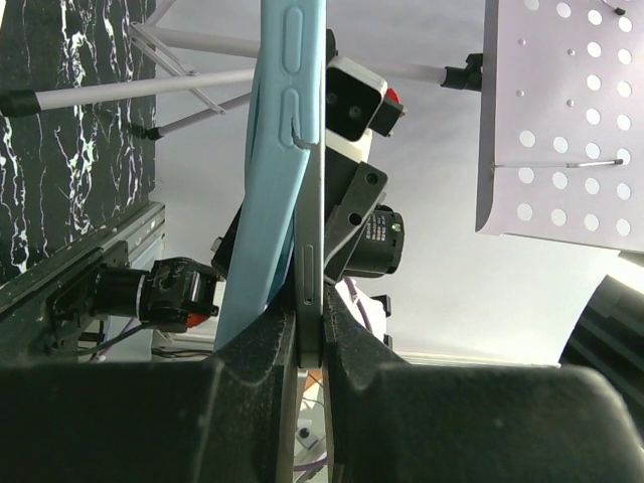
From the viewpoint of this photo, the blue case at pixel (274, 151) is 95 mm away.
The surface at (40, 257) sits 377 mm from the camera.
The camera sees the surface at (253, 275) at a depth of 108 mm.
